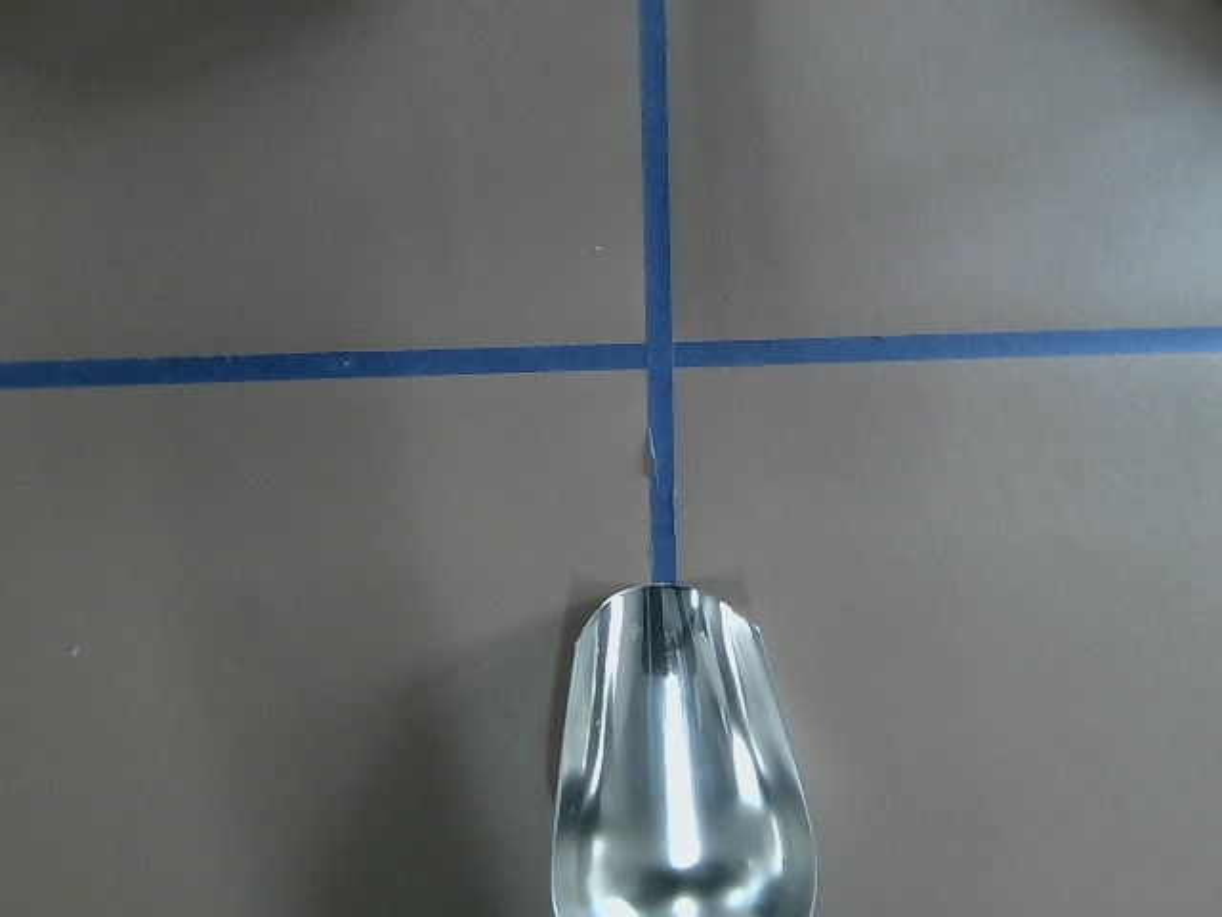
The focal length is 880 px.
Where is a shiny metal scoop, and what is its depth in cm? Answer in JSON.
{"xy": [680, 803], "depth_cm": 32.9}
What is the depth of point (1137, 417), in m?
0.357
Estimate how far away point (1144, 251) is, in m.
0.352
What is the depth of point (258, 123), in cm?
32.5
